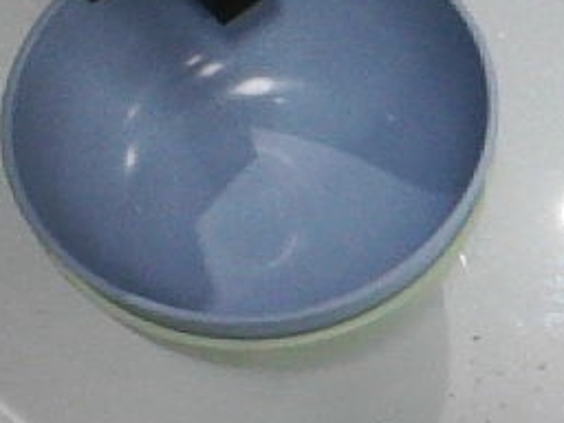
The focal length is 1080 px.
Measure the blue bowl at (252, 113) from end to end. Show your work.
Actual size: about 13.2 cm
Edge pixels: (36, 230), (477, 40)
Size in the image = sqrt((477 - 36)^2 + (230 - 40)^2) = 480 px
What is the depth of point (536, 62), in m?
0.397
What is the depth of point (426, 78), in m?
0.333
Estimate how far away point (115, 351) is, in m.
0.345
